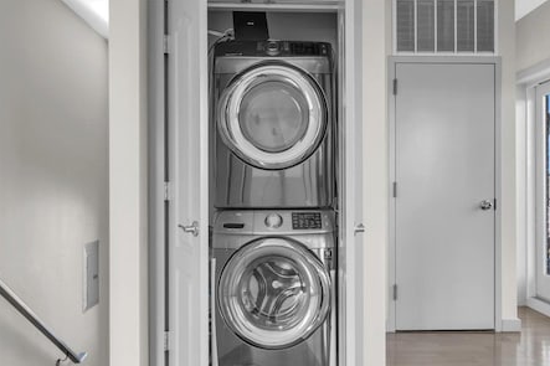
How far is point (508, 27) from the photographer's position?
14.2 ft

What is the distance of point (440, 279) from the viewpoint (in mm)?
4313

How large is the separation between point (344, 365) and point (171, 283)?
3.16 ft

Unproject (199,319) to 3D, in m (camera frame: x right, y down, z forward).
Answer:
(-0.33, 0.59, 2.49)

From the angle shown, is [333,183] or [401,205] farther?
[401,205]

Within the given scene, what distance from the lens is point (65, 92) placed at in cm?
477

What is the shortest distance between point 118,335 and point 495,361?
232 centimetres

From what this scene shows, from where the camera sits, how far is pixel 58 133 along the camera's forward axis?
4631 millimetres

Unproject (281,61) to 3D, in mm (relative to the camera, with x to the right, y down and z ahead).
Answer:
(34, -641, 3037)

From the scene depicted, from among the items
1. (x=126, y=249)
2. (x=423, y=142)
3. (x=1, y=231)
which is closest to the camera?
(x=126, y=249)

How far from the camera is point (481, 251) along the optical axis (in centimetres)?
432

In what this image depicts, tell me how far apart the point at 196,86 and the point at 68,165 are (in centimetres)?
276

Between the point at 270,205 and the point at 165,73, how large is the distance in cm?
87

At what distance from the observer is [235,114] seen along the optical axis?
9.93 ft

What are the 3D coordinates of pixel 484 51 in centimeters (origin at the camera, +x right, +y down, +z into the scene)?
(159, -99, 431)

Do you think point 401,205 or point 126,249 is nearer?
point 126,249

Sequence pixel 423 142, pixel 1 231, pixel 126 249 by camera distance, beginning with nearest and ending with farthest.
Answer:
pixel 126 249, pixel 1 231, pixel 423 142

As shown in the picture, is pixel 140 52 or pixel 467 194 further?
pixel 467 194

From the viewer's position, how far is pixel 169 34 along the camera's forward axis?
9.48ft

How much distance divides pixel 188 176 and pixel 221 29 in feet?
4.25

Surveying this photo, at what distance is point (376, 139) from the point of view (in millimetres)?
2884

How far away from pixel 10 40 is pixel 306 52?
202cm

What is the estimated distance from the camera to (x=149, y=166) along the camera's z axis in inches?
113
